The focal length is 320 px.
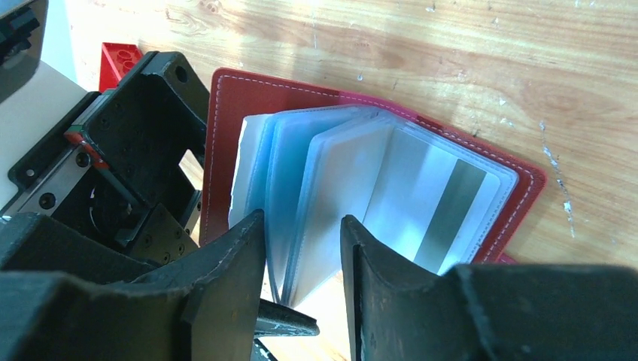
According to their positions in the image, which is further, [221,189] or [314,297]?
[314,297]

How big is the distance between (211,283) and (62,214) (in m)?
0.098

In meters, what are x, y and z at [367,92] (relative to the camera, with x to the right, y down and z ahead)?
(0.027, -0.045, 0.167)

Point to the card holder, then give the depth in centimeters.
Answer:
(226, 120), 14.7 centimeters

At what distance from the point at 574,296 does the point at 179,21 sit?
12.60 inches

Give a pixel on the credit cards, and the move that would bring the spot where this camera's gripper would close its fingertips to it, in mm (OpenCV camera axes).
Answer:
(443, 207), offset (62, -5, -7)

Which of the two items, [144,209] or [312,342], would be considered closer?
[144,209]

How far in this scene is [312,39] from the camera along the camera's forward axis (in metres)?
0.183

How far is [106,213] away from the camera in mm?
145

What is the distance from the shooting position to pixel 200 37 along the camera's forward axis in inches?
10.21

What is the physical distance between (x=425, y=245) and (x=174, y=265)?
11.1 cm

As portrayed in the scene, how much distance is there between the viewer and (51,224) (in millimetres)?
97

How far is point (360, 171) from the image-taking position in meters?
0.148

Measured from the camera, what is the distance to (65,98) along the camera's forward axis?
13.2 centimetres

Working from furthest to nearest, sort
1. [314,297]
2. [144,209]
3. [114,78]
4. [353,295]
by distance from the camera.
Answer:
[114,78], [314,297], [144,209], [353,295]

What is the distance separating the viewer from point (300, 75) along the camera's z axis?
0.643ft

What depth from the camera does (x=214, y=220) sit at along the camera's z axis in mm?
162

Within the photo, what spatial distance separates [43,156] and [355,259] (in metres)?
0.123

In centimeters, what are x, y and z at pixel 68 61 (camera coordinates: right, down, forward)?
(-41.7, -19.8, 54.0)
